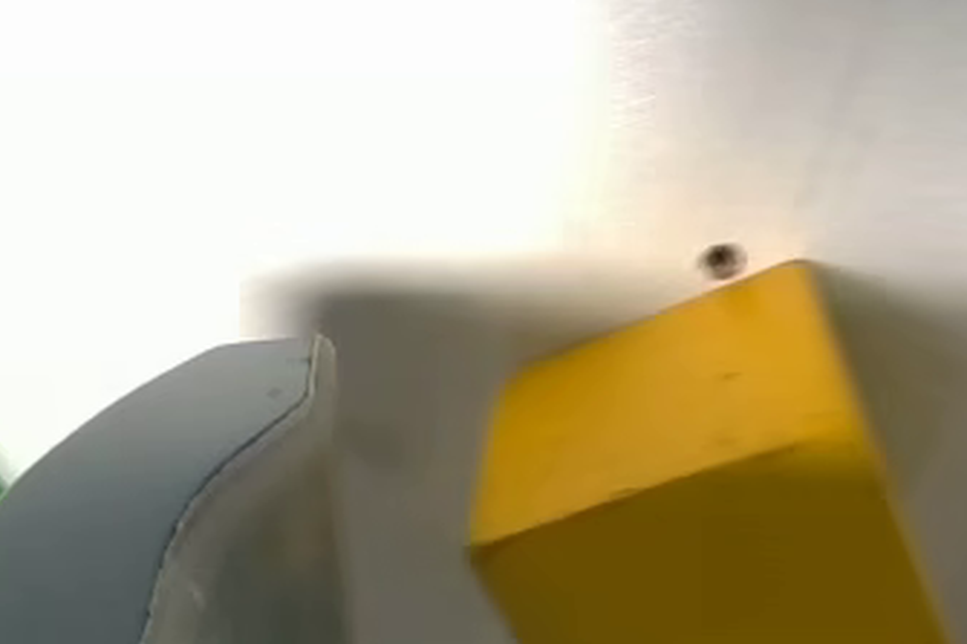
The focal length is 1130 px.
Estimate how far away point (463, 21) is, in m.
0.130
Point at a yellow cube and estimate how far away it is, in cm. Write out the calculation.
Location: (694, 555)
Edge pixels: (510, 628), (891, 490)
Size in the image = √((891 − 510)² + (628 − 490)²) = 405 px
True size ≈ 3.9 cm
Depth = focal length × true size ÷ size in the image = 1130 × 3.9 ÷ 405 = 10.9 cm
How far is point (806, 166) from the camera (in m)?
0.129
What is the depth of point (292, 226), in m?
0.148
